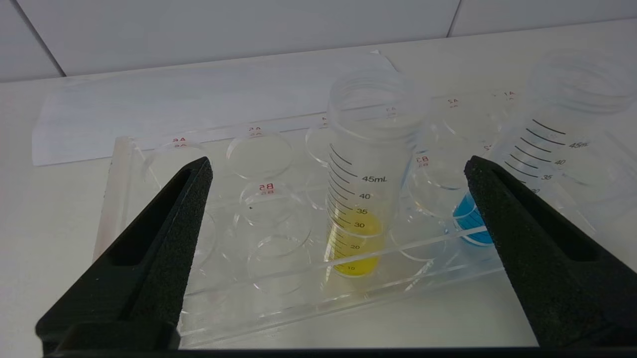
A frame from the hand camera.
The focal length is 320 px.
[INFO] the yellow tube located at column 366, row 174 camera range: 9.8 centimeters.
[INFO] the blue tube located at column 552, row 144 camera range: 11.4 centimeters.
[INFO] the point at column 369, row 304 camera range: 18.1 centimeters.
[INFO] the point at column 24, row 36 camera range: 26.7 centimeters.
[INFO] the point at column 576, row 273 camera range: 6.9 centimeters.
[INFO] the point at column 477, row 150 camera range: 25.6 centimeters.
